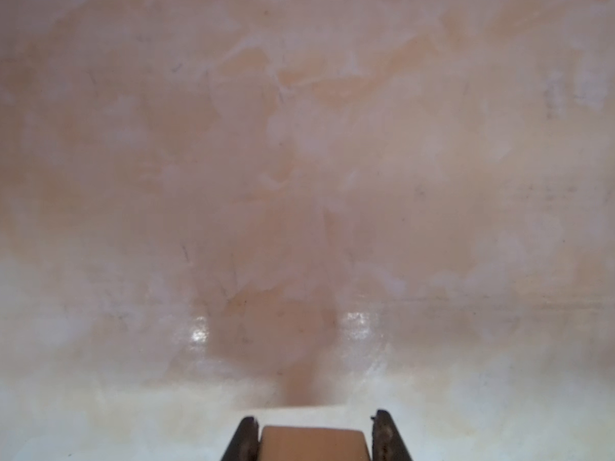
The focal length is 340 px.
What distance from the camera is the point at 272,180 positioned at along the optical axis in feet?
0.356

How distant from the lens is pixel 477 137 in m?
0.112

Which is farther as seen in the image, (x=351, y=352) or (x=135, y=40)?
(x=351, y=352)

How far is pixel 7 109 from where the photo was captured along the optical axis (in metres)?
0.098

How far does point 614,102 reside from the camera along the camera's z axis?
113mm

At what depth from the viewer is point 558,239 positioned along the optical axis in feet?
0.396

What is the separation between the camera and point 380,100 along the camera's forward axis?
10.7 cm

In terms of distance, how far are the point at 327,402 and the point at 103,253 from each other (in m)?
0.090

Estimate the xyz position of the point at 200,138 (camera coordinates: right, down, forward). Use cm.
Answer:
(-3.2, -2.6, 10.4)

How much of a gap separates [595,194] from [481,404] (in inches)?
3.20

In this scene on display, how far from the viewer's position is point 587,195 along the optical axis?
0.389 feet

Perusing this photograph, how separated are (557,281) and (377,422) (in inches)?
3.25

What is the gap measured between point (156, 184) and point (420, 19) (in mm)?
92

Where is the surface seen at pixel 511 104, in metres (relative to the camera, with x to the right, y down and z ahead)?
(0.065, -0.037, 0.111)

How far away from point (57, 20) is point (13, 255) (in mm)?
66

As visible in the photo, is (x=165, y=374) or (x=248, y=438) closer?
(x=248, y=438)

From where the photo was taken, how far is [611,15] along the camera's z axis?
0.108 m

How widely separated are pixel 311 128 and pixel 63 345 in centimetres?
10.5

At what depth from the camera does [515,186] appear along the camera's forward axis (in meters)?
0.116

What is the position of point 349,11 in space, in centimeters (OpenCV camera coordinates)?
(1.2, -6.0, 10.1)
